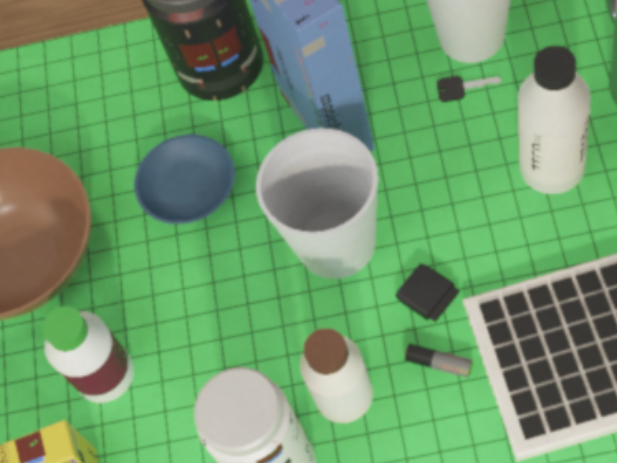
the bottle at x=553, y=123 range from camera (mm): 903
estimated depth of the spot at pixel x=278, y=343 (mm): 974
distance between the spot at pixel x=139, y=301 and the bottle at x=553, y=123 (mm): 356
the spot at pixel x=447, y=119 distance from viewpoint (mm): 1040
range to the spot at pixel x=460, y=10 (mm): 984
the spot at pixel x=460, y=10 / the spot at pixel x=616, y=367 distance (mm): 302
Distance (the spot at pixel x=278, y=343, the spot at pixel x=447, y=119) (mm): 236
